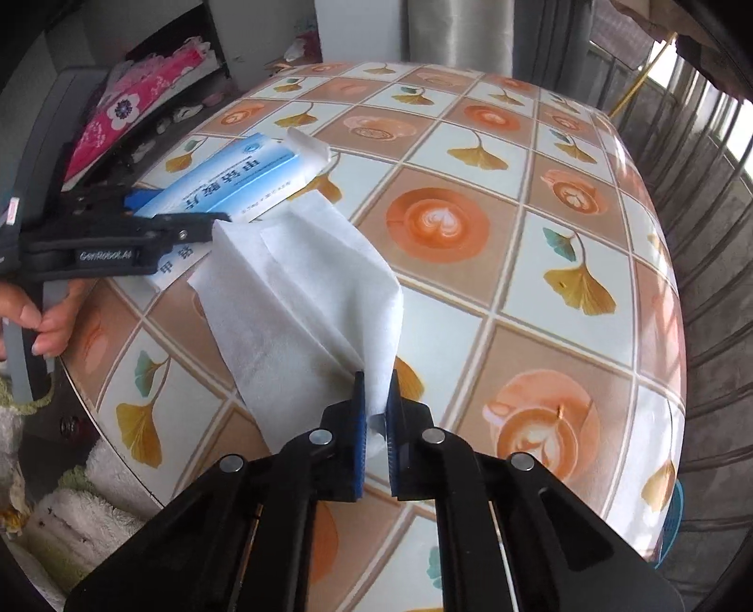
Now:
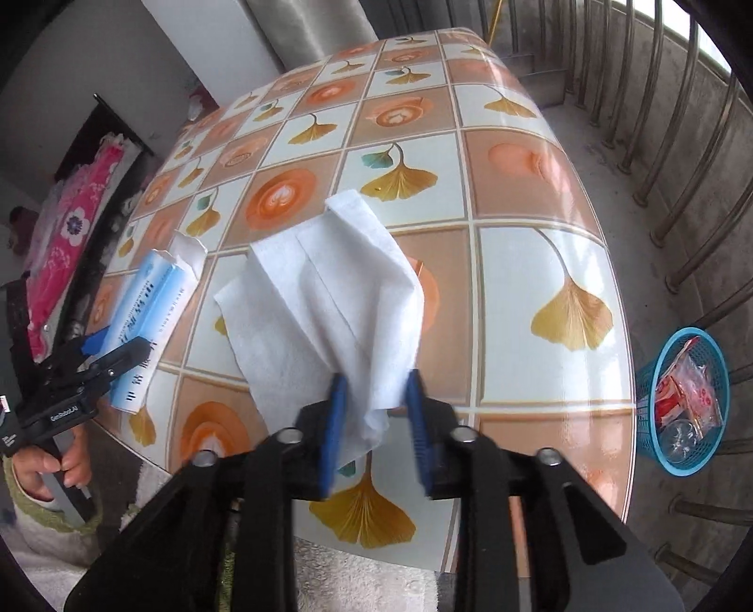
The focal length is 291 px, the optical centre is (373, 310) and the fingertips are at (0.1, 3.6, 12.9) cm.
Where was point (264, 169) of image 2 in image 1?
[414, 168]
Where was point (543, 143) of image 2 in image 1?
[678, 306]
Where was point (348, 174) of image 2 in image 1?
[529, 243]
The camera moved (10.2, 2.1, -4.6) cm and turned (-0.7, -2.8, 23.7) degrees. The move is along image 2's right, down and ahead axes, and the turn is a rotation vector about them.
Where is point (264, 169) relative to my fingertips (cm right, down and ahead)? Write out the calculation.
Match in image 1: (414, 168)
Lens distortion: too large to triangulate
Depth ~ 24.9 cm
Right of the camera ~ -10.8 cm
Down from the camera ~ -13.9 cm
Offset = (right, down, depth) - fingertips = (-10.8, -13.9, 24.9) - (0.1, 3.6, 12.9) = (-10.9, -17.5, 12.0) cm
Between the fingers? no
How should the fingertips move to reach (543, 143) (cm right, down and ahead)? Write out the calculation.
Match in image 1: (678, 306)
Lens distortion: too large to triangulate
Depth ~ 16.8 cm
Right of the camera ~ 13.1 cm
Down from the camera ~ -12.8 cm
Offset = (right, down, depth) - fingertips = (13.1, -12.8, 16.8) - (0.1, 3.6, 12.9) = (13.0, -16.4, 3.9) cm
Between the fingers? no
